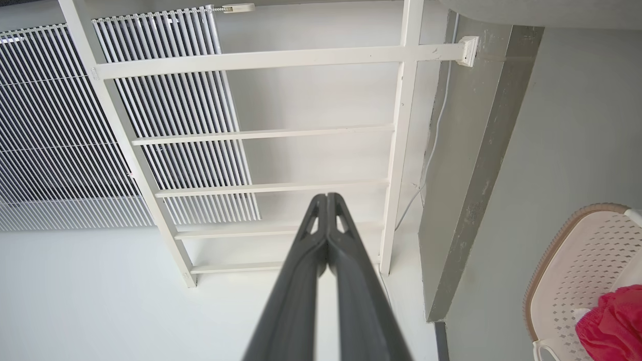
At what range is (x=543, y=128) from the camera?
528 mm

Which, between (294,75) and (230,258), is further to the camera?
(230,258)

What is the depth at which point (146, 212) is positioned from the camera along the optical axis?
1.144 m

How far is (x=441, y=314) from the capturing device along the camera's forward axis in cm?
101.0

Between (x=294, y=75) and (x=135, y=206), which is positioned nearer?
(x=294, y=75)

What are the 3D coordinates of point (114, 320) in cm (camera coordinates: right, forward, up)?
(-90.3, 105.2, -61.0)

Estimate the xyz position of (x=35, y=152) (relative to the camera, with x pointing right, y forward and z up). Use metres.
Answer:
(-1.169, 0.965, 0.114)

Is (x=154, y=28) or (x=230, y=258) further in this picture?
(x=230, y=258)

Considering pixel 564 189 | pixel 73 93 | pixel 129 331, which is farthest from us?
pixel 129 331

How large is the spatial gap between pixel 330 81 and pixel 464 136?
48.8 cm

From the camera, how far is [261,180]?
112.4 cm

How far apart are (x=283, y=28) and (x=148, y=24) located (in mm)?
404

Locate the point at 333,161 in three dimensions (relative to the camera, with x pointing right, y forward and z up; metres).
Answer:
(0.056, 1.080, 0.081)

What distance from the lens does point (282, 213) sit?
1.213 m

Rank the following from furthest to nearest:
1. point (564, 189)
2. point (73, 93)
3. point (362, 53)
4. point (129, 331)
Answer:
point (129, 331)
point (73, 93)
point (362, 53)
point (564, 189)

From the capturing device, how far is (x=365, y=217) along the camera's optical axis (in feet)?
3.907

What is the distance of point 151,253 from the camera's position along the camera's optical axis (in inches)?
45.02

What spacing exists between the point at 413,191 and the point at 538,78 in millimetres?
650

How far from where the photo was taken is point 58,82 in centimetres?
82.8

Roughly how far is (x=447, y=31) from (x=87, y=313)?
5.990ft

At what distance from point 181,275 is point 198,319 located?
7.93 inches

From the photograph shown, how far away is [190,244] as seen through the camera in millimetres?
1102

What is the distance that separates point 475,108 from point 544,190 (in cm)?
25.1
